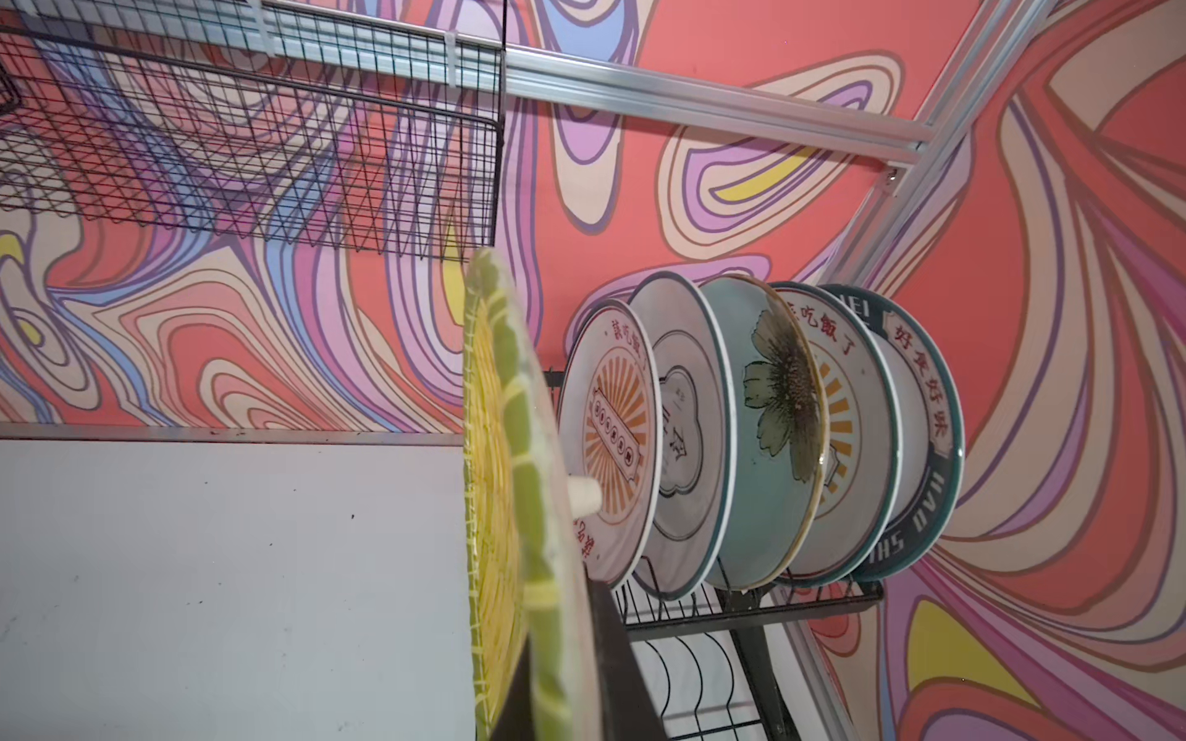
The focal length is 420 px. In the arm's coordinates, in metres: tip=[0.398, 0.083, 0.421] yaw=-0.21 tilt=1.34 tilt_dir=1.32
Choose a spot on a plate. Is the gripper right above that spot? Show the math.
Plate: at (698, 467)
Where the gripper would land: below the picture
Error right in the picture: about 0.086 m
Error up in the picture: about 0.119 m
Picture right, in the arm's axes = (cos(yaw), sin(yaw)) = (cos(-0.21), sin(-0.21)) = (0.978, -0.208)
Picture up, in the arm's axes = (-sin(yaw), cos(yaw)) = (0.208, 0.978)
Move = error right * picture right + error up * picture up = 0.086 * (0.978, -0.208) + 0.119 * (0.208, 0.978) = (0.109, 0.098) m
Target = tip + move = (0.398, 0.083) + (0.109, 0.098) = (0.507, 0.181) m
Length of the move = sqrt(0.109^2 + 0.098^2) = 0.147 m
Lined up (within 0.02 m)? 0.147 >= 0.02, so no
